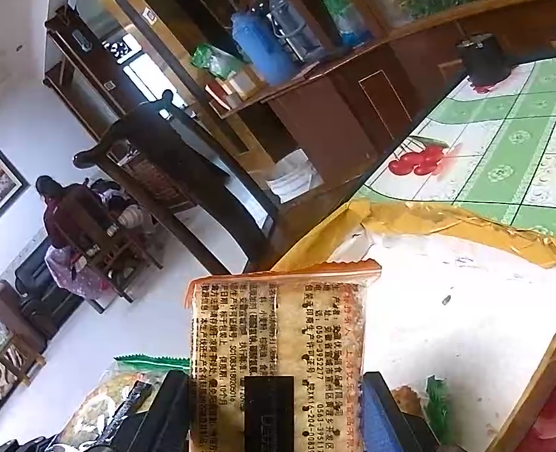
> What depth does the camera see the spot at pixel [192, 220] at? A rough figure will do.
136 inches
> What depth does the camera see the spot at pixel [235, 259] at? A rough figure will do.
90 inches
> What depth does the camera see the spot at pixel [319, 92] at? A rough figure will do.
54 inches
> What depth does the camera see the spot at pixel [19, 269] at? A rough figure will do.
143 inches
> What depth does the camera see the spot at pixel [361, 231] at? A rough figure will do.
11 inches
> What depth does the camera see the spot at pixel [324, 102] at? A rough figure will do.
55 inches
